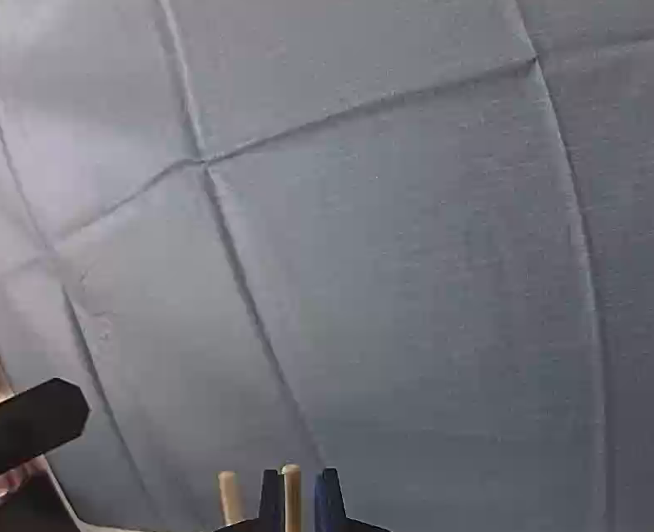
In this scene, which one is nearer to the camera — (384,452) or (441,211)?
(441,211)

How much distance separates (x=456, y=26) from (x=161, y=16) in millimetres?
191

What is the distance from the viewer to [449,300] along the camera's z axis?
280 millimetres

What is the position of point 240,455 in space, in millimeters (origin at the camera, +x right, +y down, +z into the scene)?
(-66, 146, 375)

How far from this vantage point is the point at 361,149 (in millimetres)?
279

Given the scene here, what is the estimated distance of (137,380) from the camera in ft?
1.307

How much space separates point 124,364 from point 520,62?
1.201 feet

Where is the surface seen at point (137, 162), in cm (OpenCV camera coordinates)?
(-13.0, -7.6, 34.0)

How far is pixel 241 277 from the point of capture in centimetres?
32.9

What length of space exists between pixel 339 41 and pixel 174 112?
0.394 ft

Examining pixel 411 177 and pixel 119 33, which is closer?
pixel 411 177

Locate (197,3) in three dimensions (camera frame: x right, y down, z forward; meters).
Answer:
(-0.078, -0.173, 0.295)

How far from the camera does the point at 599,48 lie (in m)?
0.217

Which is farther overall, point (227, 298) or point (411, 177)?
point (227, 298)

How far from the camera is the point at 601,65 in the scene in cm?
21.9

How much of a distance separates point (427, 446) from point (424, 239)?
133mm

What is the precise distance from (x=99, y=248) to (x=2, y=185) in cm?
14.6

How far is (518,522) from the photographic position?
0.297 metres

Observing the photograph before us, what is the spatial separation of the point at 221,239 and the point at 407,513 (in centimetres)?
22.9

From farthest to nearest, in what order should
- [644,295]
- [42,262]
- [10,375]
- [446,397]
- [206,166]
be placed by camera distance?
[10,375] → [42,262] → [206,166] → [446,397] → [644,295]

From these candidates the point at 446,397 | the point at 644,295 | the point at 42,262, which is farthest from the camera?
the point at 42,262

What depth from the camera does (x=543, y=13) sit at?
0.224 meters

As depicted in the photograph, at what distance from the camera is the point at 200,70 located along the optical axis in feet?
1.002
